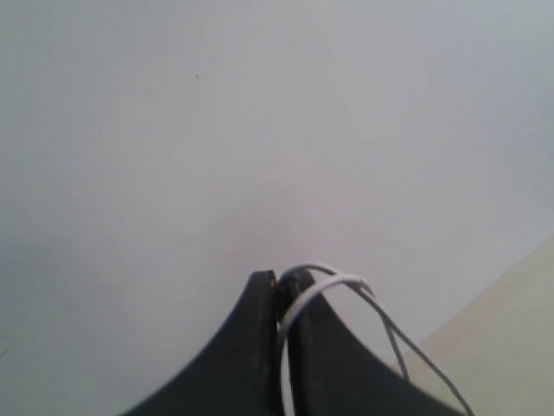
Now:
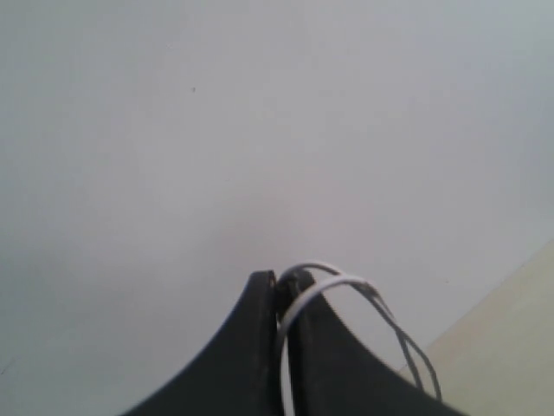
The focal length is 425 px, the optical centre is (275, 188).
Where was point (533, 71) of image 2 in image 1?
out of view
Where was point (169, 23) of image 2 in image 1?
[197, 0]
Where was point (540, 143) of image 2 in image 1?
out of view
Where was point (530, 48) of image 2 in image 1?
out of view
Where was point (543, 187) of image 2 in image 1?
out of view
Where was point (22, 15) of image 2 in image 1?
out of view
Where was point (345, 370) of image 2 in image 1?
on the gripper
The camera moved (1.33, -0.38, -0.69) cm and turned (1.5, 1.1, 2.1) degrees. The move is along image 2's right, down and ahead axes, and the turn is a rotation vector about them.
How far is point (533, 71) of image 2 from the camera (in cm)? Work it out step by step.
Same point in image 1: out of view, so can't triangulate
Estimated depth ≈ 47.7 cm
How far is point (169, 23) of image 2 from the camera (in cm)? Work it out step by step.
Same point in image 1: (197, 0)
Lens distortion: small
Corrected for the turn = (197, 0) rotated by (-1.5, -1.1, -2.1) degrees = (183, 16)
Shift in x = 183 - 169 = 14 px
Pixels from centre = 183 - 275 = -92 px
Depth = (focal length * move right - pixels from centre * move ahead) / shift = (425 * 1.33 - (-92) * (-0.69)) / 14 = (565.25 - 63.48) / 14 = 501.77 / 14 = 35.8 cm
